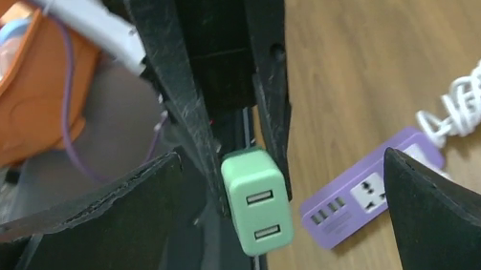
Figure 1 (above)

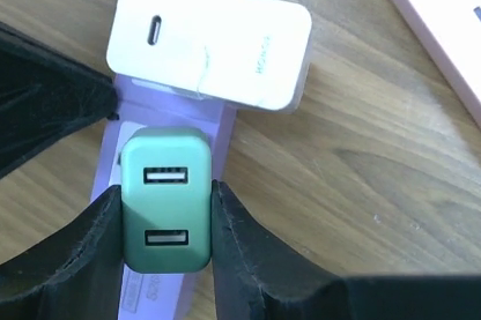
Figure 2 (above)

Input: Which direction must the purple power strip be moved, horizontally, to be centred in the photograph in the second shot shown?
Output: right
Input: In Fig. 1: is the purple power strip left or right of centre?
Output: right
